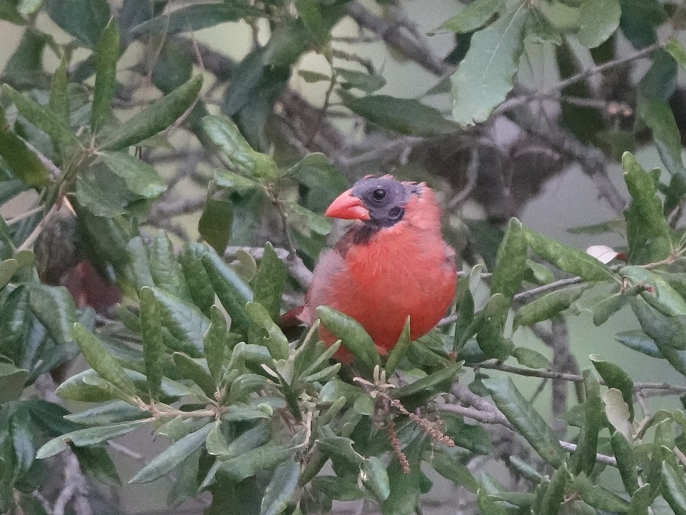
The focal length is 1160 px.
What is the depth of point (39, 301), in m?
0.513
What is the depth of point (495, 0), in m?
0.581
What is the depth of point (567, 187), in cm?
79.6
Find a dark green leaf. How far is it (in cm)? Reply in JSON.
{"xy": [487, 68], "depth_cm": 56.2}
